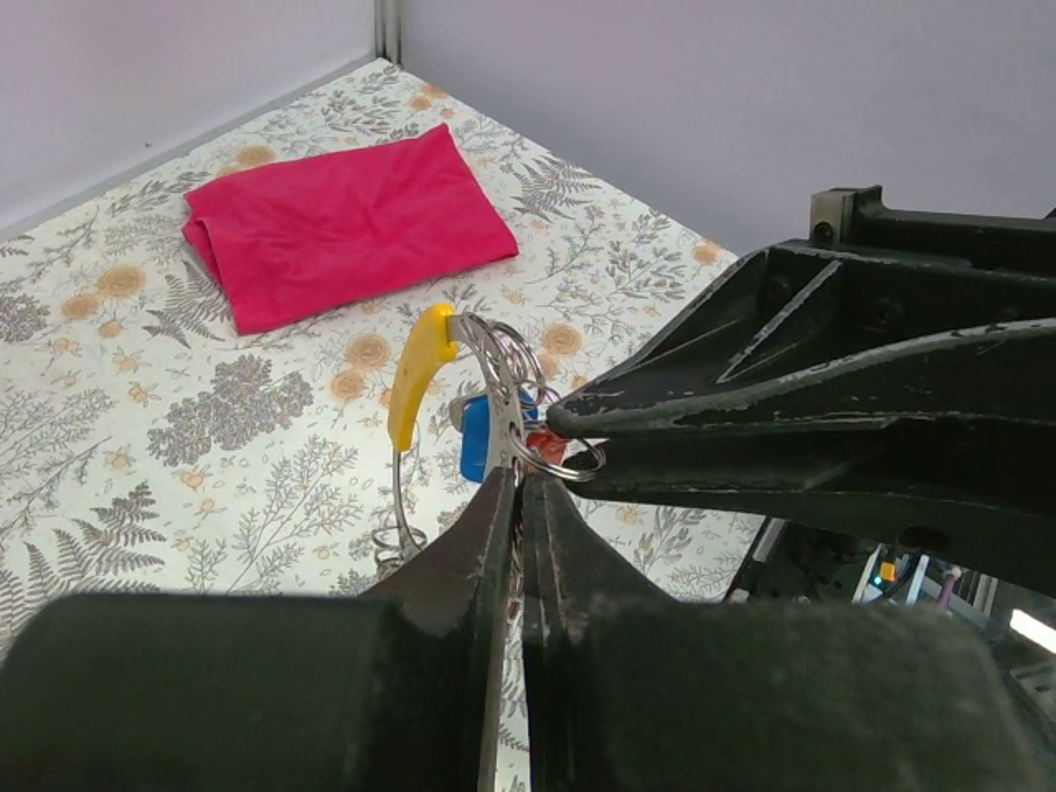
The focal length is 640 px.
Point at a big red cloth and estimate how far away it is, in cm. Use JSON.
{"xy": [302, 238], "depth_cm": 61.5}
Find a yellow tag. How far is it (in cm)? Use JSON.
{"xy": [431, 347], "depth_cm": 18.8}
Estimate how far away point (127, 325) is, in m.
0.556
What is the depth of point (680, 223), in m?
0.802
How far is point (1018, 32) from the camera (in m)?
0.513
